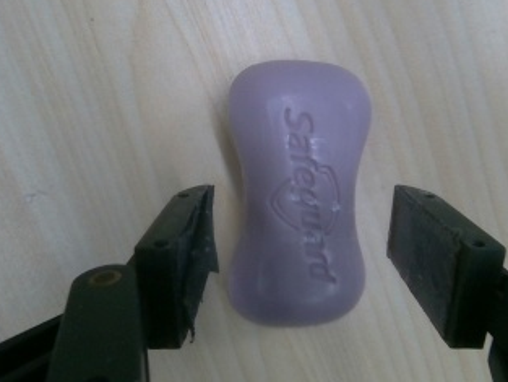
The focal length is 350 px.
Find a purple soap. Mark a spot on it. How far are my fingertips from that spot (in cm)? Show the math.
Where the fingertips would meet: pixel (298, 213), depth ≈ 11.2 cm
Purple soap: pixel (301, 109), depth ≈ 10.8 cm
Forward = object depth - fingertip depth = 10.8 - 11.2 = -0.4 cm
Right of the fingertips ≈ 0.1 cm
Down from the fingertips ≈ -3.2 cm
Straight-line distance = sqrt(forward^2 + right^2 + down^2) = sqrt((-0.4)^2 + 0.1^2 + (-3.2)^2) = 3.2 cm
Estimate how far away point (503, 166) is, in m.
0.162
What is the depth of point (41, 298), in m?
0.132
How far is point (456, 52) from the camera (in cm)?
15.0
